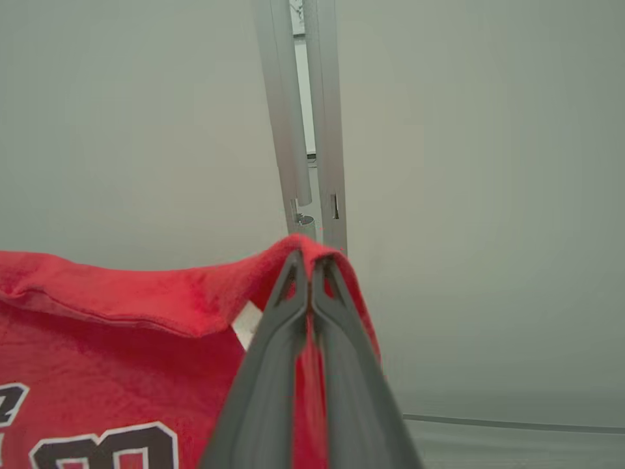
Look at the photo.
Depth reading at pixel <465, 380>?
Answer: The depth is 53.0cm.
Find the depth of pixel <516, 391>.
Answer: Depth: 52.9cm.
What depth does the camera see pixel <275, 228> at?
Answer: Depth: 43.1cm.
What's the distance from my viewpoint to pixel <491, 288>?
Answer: 44.8cm, roughly.
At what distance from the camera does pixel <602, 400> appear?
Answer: Approximately 53.4cm.
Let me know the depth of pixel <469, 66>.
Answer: Looks like 32.9cm.
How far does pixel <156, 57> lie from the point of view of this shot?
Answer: Roughly 34.2cm.
